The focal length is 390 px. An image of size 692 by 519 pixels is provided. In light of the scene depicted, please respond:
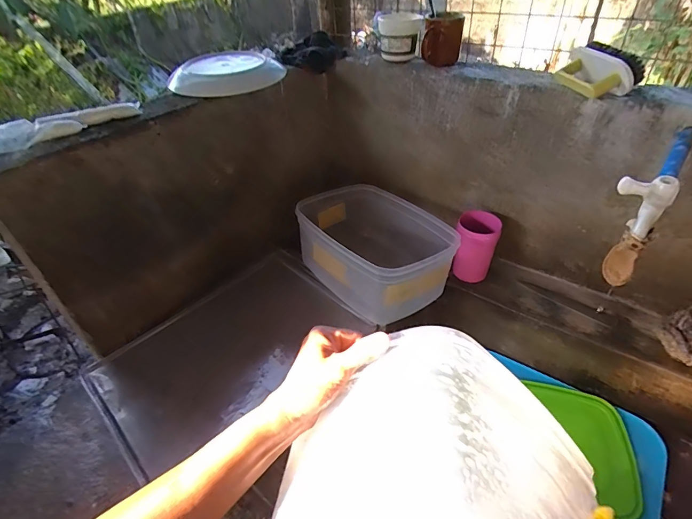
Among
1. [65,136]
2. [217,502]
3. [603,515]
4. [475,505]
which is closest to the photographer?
[475,505]

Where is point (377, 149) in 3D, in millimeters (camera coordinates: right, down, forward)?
(74, -263, 928)

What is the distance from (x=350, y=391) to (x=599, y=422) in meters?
0.624

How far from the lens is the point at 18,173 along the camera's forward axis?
0.510m

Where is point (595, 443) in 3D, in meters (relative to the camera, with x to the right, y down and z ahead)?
(0.444, 0.328, 0.692)

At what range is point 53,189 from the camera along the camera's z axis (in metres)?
0.553

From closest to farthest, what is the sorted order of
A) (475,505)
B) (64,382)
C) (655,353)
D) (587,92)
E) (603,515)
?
(475,505)
(603,515)
(587,92)
(655,353)
(64,382)

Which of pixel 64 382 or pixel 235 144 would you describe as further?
pixel 64 382

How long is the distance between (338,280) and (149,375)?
39.8 centimetres

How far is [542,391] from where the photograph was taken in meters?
0.756

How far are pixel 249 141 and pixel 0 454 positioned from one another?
4.710ft

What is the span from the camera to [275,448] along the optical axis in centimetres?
32.8

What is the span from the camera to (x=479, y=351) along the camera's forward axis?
33.0 cm

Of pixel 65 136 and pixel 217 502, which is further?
pixel 65 136

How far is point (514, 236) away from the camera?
0.864 m

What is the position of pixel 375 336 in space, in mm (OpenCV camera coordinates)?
(25, 65, 331)

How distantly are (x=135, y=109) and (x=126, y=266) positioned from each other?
264mm

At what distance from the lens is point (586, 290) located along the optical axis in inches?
32.14

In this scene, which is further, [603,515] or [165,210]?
[165,210]

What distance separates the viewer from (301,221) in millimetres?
823

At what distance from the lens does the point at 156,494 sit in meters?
0.305

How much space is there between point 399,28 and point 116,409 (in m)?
0.883

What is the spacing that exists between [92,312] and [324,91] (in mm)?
656
